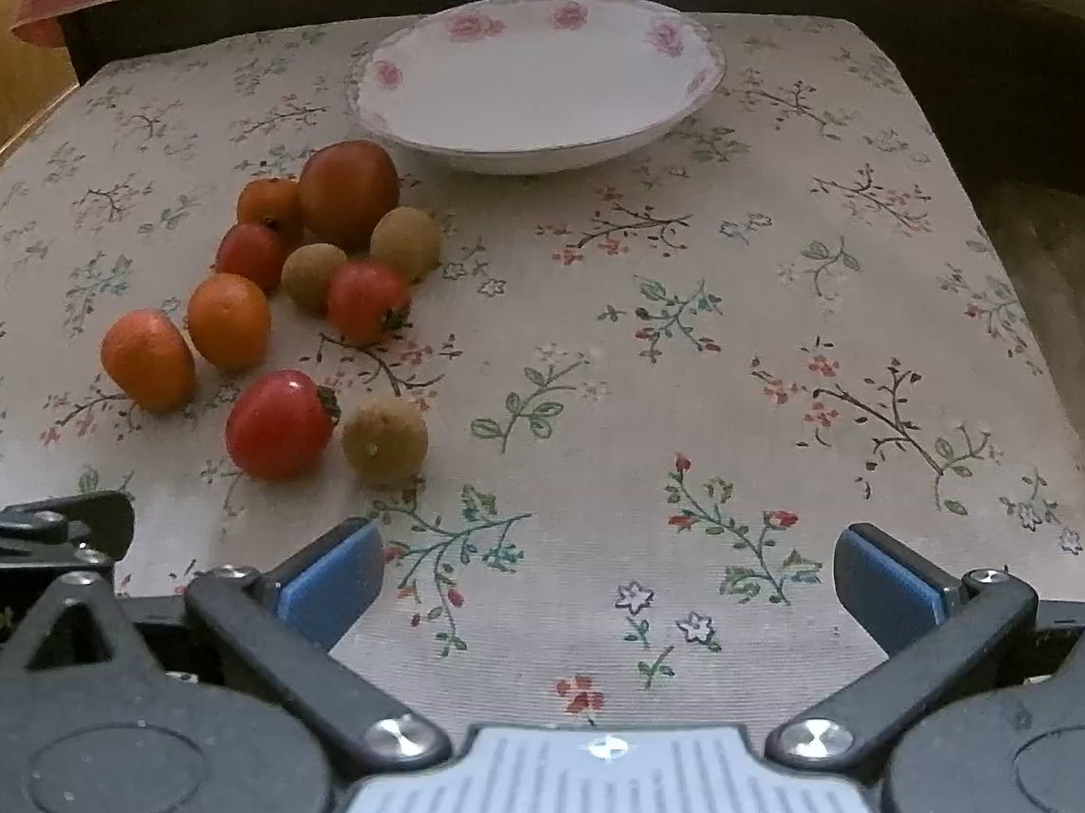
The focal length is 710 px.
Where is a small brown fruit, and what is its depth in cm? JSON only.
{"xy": [386, 439], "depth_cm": 19.1}
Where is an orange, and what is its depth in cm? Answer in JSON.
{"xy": [143, 353], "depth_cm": 20.1}
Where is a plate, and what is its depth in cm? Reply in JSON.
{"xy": [554, 78], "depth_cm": 35.6}
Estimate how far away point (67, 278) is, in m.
0.27
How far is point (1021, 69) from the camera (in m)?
0.42
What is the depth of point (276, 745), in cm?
5.0
